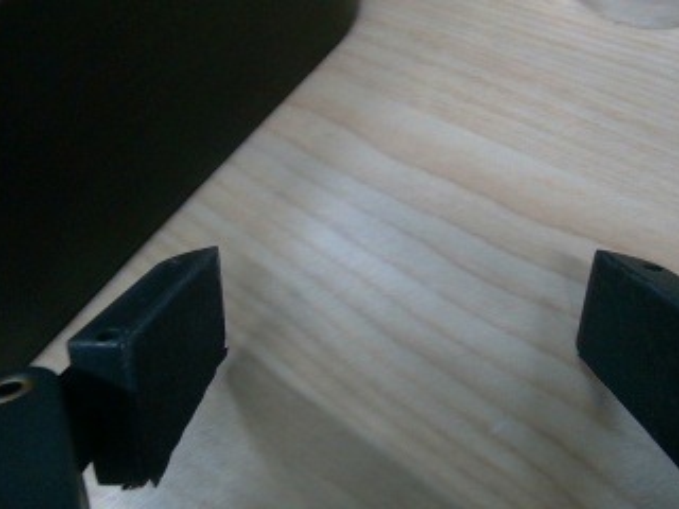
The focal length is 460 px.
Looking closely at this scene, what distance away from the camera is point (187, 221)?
12.6 centimetres

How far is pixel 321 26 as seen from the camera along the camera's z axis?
0.14 metres

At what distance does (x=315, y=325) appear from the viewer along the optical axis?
0.11 m

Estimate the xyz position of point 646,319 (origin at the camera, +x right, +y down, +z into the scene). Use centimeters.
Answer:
(5.0, 1.0, 7.2)

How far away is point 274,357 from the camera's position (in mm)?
106

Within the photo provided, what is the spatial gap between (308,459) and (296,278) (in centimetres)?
4.1

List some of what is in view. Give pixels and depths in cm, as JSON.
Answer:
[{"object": "tray wall", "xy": [85, 136], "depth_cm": 9.4}]

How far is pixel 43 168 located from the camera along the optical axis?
9.0 cm

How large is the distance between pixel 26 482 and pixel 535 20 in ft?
0.57

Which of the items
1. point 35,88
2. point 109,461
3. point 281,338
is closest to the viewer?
point 109,461

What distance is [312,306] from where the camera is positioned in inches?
4.35

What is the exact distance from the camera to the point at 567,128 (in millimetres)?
127

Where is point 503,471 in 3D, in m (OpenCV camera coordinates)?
(0.033, 0.043, 0.090)

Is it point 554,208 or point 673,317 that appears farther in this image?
point 554,208

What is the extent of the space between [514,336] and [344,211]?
0.172 feet

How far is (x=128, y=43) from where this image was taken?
0.09 m

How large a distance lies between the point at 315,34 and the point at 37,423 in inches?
4.97

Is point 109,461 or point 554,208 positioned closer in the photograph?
point 109,461
